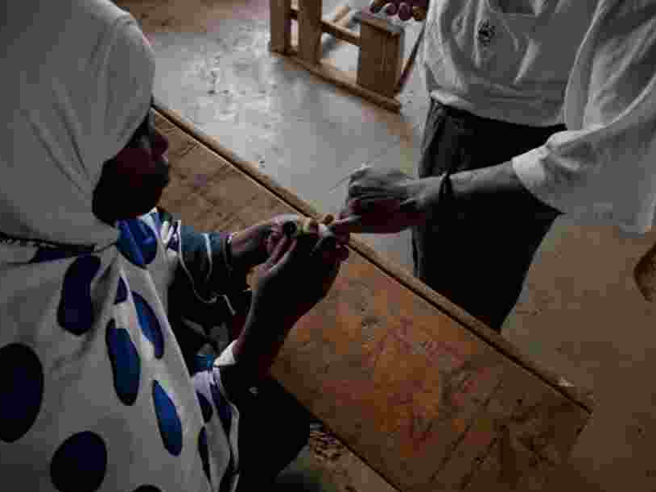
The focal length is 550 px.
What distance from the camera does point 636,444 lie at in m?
2.07

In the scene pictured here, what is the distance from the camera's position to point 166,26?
3932 mm

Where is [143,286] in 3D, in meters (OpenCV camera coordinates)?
(-0.35, 0.08, 1.07)

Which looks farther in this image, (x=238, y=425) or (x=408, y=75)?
(x=408, y=75)

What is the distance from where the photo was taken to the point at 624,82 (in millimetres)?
955

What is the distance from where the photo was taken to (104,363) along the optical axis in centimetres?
89

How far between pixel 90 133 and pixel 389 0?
1.31 metres

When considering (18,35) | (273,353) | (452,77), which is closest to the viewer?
(18,35)

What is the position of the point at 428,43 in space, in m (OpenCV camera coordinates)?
(0.27, -0.55, 1.46)

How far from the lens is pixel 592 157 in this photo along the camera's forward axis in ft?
3.35

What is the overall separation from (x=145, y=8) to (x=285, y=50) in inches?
45.2

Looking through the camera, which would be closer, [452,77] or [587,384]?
[452,77]

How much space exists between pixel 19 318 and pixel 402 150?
261 cm

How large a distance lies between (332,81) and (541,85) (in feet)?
8.15

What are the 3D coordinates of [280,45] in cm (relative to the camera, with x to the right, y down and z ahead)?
(-32, -137, 376)

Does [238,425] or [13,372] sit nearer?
[13,372]

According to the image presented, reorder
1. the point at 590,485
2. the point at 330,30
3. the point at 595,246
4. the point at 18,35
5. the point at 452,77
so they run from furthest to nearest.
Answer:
the point at 330,30
the point at 595,246
the point at 590,485
the point at 452,77
the point at 18,35

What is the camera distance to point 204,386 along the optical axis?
114 centimetres

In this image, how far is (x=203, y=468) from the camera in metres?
1.05

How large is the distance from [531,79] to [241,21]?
3291 mm

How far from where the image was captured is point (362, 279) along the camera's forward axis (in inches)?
55.4

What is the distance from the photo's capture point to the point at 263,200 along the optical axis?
5.18ft

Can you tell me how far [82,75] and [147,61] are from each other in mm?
115
